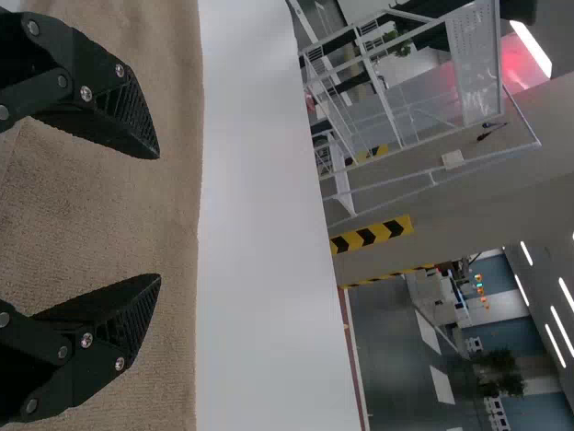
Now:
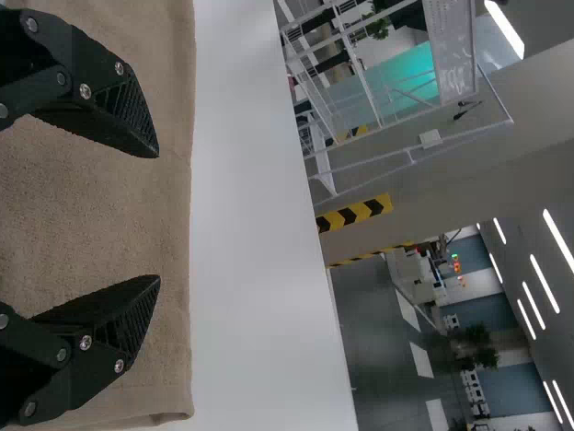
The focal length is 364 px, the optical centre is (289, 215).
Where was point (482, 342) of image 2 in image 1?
[507, 367]
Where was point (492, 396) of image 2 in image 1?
[518, 426]
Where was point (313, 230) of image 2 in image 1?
[329, 265]
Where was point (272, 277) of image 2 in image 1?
[284, 323]
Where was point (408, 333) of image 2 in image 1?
[428, 356]
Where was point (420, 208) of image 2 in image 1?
[442, 230]
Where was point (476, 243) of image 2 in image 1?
[500, 263]
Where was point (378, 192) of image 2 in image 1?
[398, 213]
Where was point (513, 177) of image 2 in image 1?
[541, 200]
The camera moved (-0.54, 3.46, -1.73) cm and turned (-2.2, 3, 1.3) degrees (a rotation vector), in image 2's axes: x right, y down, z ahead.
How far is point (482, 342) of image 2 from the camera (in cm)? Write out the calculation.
In image 1: (507, 367)
Lens distortion: small
Without the rotation = (507, 367) rotated by (2.2, -3, -1.3) degrees = (482, 342)
Parallax in x = 482 - 482 = 0 px, too small to triangulate
Estimated depth ≈ 1159.5 cm
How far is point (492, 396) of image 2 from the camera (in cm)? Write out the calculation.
In image 1: (518, 426)
Lens distortion: small
Without the rotation = (518, 426) rotated by (2.2, -3, -1.3) degrees = (492, 397)
Parallax in y = 397 - 396 = 1 px, too small to triangulate
Estimated depth ≈ 1141.9 cm
